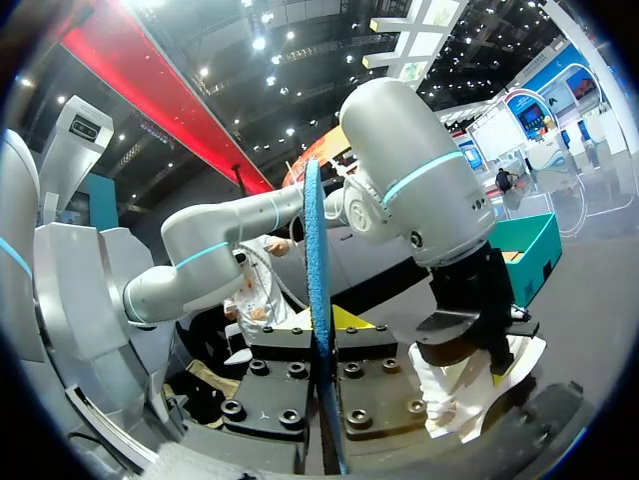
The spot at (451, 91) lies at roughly 577.4cm from the camera.
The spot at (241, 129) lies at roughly 546.7cm from the camera.
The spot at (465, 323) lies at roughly 13.4cm from the camera.
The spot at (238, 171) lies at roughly 627.4cm from the camera.
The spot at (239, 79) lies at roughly 400.5cm from the camera.
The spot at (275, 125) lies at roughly 586.6cm from the camera.
